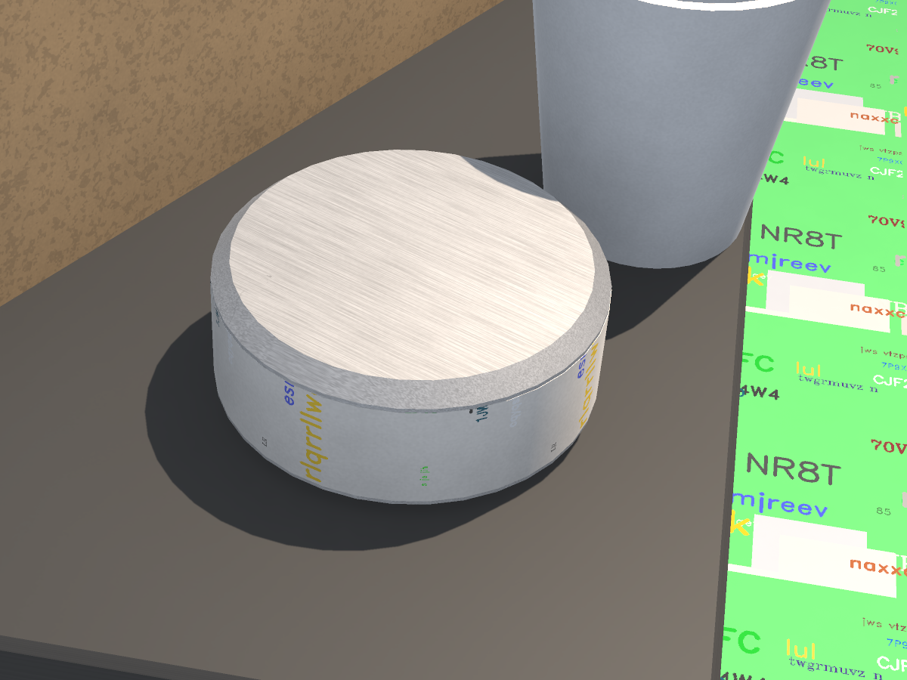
**Question:** Say the depth of the can at x=408, y=326.
**Answer:** Roughly 36 centimeters from the viewpoint.

**Question:** By how much does the camera's distance to the spot at x=809, y=593 exceed its distance to the spot at x=646, y=359?
**Answer:** I'd say 93 centimeters.

**Question:** The spot at x=678, y=197 and the can at x=408, y=326: distance?
**Answer:** Close to 9 centimeters.

